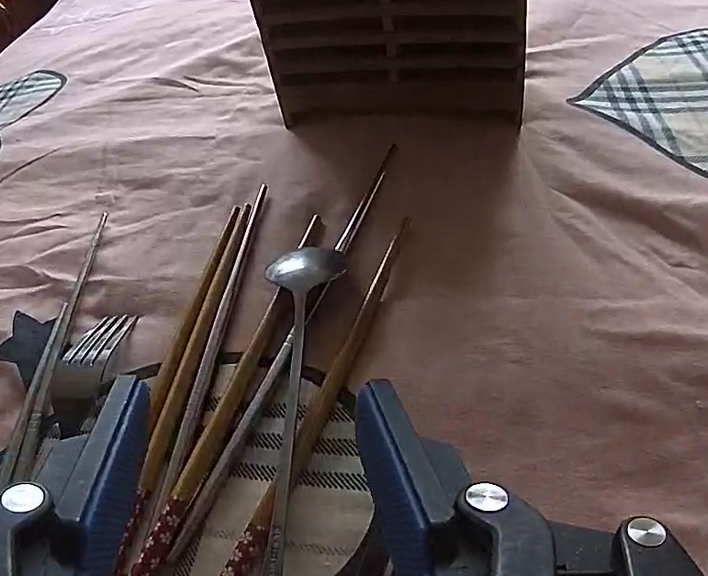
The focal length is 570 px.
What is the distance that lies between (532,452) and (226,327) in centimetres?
12.8

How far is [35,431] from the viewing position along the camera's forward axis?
7.83 inches

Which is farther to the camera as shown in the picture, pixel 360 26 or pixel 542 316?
pixel 360 26

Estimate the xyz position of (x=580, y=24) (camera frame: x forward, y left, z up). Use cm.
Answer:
(37.7, -18.3, 19.4)

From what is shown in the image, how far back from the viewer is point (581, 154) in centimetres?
27.7

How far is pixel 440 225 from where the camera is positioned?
9.96 inches

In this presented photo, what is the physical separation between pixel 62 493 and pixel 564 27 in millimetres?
430

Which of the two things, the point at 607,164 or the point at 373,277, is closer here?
the point at 373,277

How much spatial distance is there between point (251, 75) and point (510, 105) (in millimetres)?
186

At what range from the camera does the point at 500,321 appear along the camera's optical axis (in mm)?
213

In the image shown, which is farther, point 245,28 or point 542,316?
point 245,28

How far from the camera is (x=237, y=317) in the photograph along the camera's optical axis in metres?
0.229

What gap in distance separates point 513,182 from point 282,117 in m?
0.147

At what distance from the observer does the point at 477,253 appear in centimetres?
23.9

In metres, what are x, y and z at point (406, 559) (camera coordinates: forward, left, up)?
(0.081, -0.010, -0.042)

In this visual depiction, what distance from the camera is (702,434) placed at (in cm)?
16.7

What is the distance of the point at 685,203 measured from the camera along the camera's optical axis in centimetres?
24.0

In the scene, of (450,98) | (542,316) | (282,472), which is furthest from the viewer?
(450,98)

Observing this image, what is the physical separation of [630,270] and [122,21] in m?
0.516

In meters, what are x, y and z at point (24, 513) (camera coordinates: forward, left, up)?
(0.066, 0.045, -0.034)

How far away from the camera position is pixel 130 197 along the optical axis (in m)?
0.295

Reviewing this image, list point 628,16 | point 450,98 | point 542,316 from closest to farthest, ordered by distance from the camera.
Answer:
point 542,316
point 450,98
point 628,16

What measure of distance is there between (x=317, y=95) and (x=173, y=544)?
245mm
